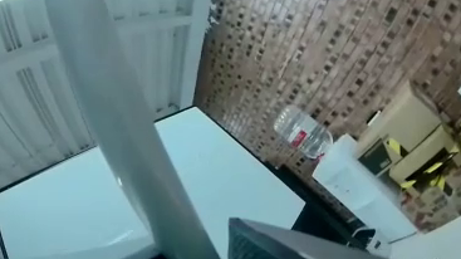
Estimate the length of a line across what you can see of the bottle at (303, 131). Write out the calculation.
True span: about 26.2 cm
Opposite edges: (292, 147), (313, 118)
Span in pixels = sqrt((313 - 292)^2 + (147 - 118)^2) = 36 px
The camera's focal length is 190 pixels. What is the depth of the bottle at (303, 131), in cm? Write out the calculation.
Depth = focal length * true span / span in pixels = 190 * 26.2 / 36 = 138.3 cm
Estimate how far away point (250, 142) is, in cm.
216.9
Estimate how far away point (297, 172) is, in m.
1.843
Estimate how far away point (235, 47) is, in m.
1.751
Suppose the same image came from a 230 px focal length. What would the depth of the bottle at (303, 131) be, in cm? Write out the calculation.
Depth = focal length * true span / span in pixels = 230 * 26.2 / 36 = 167.4 cm
